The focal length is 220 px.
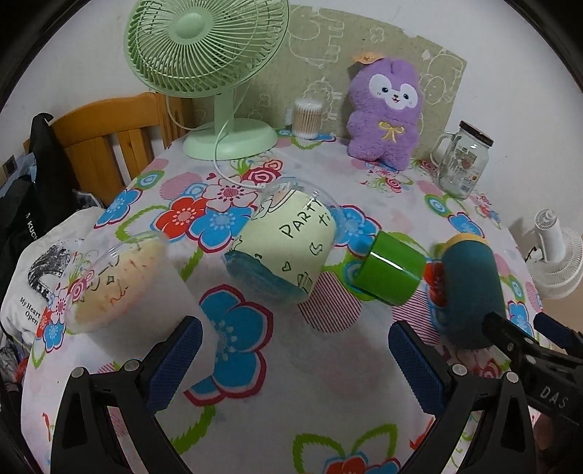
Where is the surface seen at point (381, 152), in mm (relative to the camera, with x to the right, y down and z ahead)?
(151, -176, 335)

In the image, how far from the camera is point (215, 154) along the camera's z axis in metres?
0.302

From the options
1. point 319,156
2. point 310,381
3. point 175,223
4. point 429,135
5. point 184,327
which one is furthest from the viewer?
point 429,135

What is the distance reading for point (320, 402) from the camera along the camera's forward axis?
0.421 feet

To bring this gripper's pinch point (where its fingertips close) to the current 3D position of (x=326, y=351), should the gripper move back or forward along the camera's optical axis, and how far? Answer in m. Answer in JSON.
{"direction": "forward", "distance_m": 0.023}

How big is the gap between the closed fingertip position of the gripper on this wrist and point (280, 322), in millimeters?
40

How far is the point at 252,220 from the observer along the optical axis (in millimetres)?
149

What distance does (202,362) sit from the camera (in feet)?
0.399

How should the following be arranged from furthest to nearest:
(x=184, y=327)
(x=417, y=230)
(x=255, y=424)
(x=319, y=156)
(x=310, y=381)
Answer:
(x=319, y=156) → (x=417, y=230) → (x=310, y=381) → (x=255, y=424) → (x=184, y=327)

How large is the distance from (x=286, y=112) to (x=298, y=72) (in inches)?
3.67

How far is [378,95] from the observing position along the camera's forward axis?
282 mm

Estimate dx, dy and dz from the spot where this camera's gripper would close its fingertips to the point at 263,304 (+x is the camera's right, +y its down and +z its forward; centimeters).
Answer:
(-2.3, 0.4, 4.3)

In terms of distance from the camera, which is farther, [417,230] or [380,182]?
[380,182]

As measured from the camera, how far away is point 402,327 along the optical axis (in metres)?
0.096

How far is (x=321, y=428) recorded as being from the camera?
116mm

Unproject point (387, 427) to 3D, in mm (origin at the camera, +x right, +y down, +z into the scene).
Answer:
(68, 125, 115)

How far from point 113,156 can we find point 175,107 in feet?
1.049

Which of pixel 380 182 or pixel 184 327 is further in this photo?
pixel 380 182

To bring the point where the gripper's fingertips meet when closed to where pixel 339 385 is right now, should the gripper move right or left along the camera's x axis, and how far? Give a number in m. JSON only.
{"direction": "right", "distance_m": 0.033}

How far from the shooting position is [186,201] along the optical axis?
0.245 m

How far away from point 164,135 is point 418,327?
573 millimetres

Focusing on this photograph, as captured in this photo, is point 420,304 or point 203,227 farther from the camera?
point 203,227

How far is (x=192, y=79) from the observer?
190mm

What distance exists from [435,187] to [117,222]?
509 millimetres

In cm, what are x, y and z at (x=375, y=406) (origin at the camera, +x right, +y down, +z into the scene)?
(5.9, 11.0, 12.7)

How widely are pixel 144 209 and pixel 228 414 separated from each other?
0.244m

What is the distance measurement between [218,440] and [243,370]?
5.7 cm
